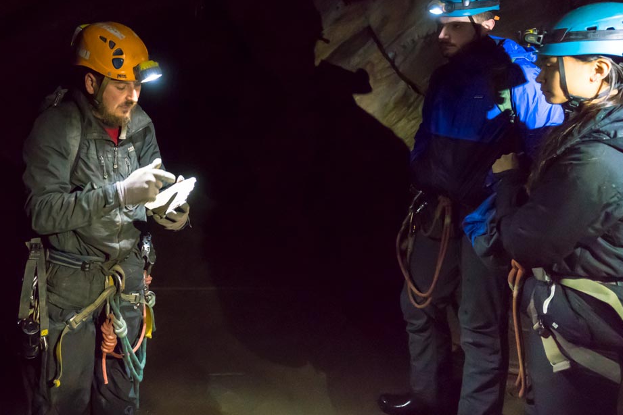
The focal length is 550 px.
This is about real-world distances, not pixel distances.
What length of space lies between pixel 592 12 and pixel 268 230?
158 inches

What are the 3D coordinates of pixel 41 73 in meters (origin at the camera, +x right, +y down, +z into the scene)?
(-2.35, -1.17, 4.80)

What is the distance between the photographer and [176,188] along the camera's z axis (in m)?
2.85

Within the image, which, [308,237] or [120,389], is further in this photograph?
[308,237]

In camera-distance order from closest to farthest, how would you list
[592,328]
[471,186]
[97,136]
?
1. [592,328]
2. [97,136]
3. [471,186]

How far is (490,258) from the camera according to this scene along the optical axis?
2.73 m

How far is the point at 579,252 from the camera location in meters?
2.25

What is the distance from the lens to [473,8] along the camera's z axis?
10.8 feet

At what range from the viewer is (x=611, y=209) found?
2088 millimetres

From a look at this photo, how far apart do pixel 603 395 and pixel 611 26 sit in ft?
5.10

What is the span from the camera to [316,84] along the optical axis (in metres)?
5.59

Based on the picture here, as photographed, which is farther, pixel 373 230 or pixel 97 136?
pixel 373 230

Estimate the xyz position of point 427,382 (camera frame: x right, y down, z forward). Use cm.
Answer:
(80, 120, 381)

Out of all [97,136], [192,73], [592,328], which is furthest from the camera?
[192,73]

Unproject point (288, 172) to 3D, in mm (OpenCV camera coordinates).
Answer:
(-241, -369, 5779)

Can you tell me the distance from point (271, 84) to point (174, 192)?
2962 millimetres

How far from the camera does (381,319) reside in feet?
16.8

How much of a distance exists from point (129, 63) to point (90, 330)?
1.37 meters

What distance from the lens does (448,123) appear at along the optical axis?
3.21 meters

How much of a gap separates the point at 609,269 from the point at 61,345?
2.52 metres

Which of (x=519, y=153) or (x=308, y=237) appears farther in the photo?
(x=308, y=237)

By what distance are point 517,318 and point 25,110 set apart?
14.3ft

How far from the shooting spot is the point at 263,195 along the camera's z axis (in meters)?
5.79
